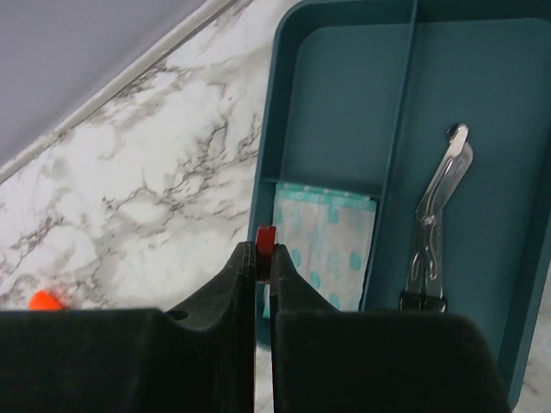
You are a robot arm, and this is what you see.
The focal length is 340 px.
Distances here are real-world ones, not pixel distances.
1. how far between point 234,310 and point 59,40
Approx. 276 mm.
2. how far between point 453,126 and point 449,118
Approx. 5 mm.
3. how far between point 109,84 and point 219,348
Approx. 311 mm.
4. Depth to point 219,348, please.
Approx. 62 mm.
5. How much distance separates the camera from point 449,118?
Approx. 190 mm.
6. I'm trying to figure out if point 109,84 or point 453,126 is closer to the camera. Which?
Point 453,126.
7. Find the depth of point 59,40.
Approx. 252 mm.
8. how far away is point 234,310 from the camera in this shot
Approx. 81 mm.
